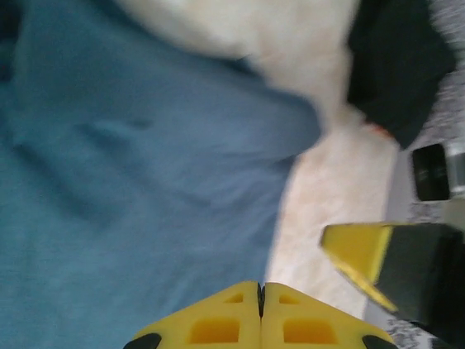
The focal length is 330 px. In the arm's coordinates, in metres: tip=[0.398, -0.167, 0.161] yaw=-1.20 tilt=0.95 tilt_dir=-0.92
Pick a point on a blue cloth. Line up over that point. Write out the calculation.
Blue cloth: pixel (147, 151)
Going straight down, the gripper lands at: (48, 205)
Gap right in the image ≈ 0.063 m
Gap up in the image ≈ 0.024 m
Image right, in the arm's axes = (cos(yaw), sin(yaw)) = (cos(-1.20), sin(-1.20)) = (0.362, -0.932)
Image up, in the arm's axes = (-sin(yaw), cos(yaw)) = (0.932, 0.362)
Move = gap right × image right + gap up × image up = 0.063 × (0.362, -0.932) + 0.024 × (0.932, 0.362) = (0.045, -0.050) m
Target = tip + move = (0.398, -0.167) + (0.045, -0.050) = (0.443, -0.217) m
Distance to move = √(0.045² + (-0.050)²) = 0.067 m
Lined up to begin with (within 0.02 m)? 0.067 ≥ 0.02, so no
